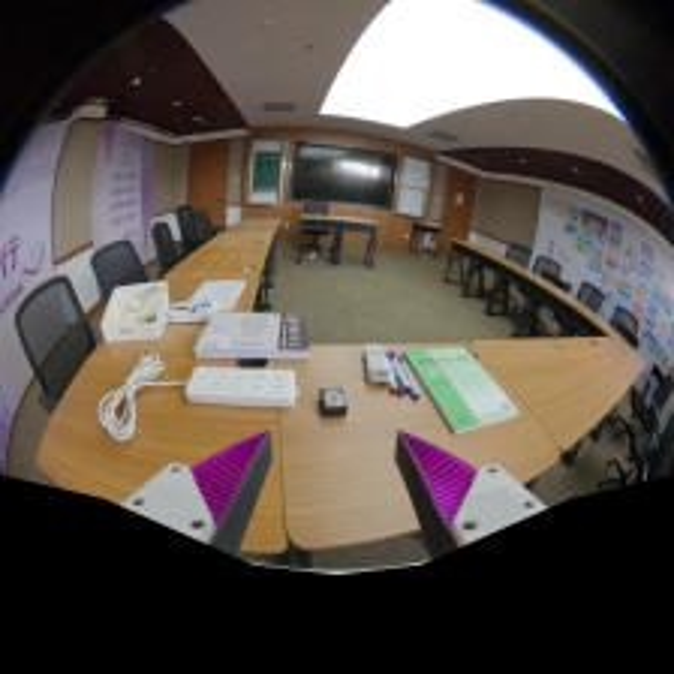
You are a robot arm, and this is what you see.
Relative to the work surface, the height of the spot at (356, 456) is 0.0 in.
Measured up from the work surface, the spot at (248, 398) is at 0.9 in.
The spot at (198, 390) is 1.0 in above the work surface.
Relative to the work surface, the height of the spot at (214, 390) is 1.1 in.
